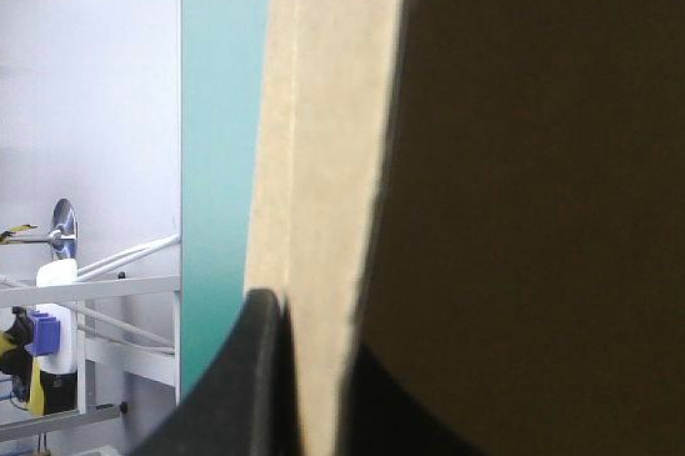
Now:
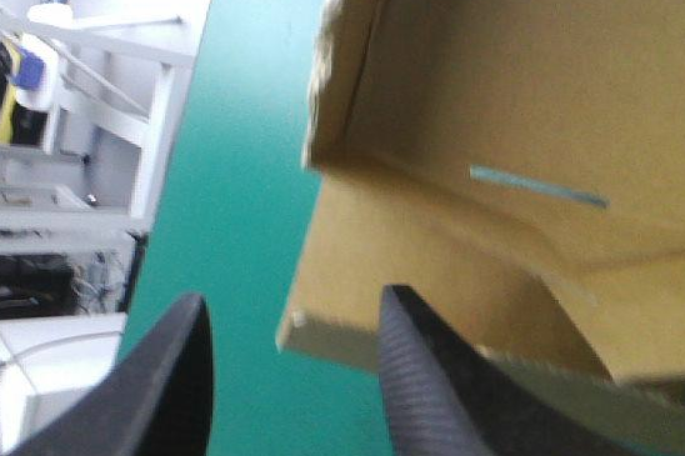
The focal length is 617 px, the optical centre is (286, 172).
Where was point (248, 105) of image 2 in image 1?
hidden
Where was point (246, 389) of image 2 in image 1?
out of view
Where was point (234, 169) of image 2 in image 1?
out of view
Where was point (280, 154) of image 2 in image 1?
hidden
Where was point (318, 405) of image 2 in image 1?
out of view
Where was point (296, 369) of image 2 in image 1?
out of view
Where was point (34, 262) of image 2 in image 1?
out of view
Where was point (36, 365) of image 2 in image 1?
out of view
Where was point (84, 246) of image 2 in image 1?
out of view
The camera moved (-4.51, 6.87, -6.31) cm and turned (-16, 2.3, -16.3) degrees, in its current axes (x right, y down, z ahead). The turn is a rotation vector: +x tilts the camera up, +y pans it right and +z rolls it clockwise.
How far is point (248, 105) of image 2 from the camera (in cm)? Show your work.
Match in image 1: hidden, so can't triangulate
Estimated depth: about 57.2 cm
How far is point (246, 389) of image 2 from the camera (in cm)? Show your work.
Match in image 1: out of view, so can't triangulate
Estimated depth: about 53.0 cm
